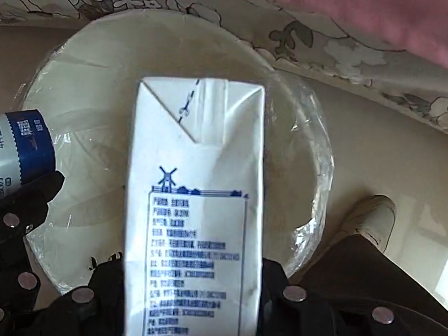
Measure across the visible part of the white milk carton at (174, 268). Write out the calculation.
Actual size ≈ 3.7 cm
Opposite edges: (124, 267), (261, 270)
Size in the image = √((261 - 124)² + (270 - 267)²) = 137 px
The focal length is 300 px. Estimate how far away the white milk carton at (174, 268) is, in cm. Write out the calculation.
Distance = focal length × actual size / size in the image = 300 × 3.7 / 137 = 8.1 cm
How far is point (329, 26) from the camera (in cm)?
12.1
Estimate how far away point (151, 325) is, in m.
0.07
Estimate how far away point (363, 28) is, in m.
0.09
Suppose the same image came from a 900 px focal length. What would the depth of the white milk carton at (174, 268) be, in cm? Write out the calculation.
Distance = focal length × actual size / size in the image = 900 × 3.7 / 137 = 24.3 cm
